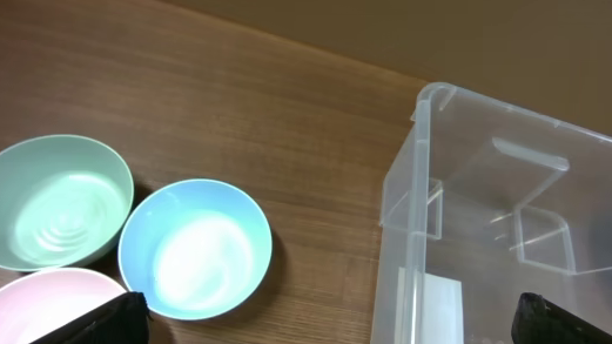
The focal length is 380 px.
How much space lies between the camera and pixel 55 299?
30.6 centimetres

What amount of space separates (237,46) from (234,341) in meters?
0.355

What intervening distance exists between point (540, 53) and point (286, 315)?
433 millimetres

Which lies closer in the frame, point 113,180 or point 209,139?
point 113,180

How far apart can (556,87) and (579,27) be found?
9.6cm

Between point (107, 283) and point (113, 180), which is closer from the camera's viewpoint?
point (107, 283)

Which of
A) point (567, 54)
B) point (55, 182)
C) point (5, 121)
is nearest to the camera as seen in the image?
point (55, 182)

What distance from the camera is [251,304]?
1.145 feet

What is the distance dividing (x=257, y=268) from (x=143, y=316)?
0.250 meters

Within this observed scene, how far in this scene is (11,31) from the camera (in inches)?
17.94

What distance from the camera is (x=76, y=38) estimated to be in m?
0.466

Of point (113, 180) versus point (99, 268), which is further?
point (113, 180)

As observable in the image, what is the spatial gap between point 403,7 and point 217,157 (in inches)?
11.04

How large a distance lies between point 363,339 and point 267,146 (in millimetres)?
227

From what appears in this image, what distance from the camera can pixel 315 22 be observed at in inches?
19.53

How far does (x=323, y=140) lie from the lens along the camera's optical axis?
454mm

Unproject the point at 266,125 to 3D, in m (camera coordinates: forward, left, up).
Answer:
(0.451, 0.046, 0.055)

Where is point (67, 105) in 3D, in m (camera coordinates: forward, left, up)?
(0.420, 0.251, 0.071)

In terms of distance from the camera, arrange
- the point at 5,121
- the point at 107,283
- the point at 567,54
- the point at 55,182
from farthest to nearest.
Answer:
the point at 567,54 > the point at 5,121 > the point at 55,182 > the point at 107,283

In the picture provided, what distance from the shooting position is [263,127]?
44.9cm

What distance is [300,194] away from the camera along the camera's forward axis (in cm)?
41.3

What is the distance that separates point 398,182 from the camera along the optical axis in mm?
358

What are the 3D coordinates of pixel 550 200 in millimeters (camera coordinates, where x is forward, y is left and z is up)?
(426, -287, -33)
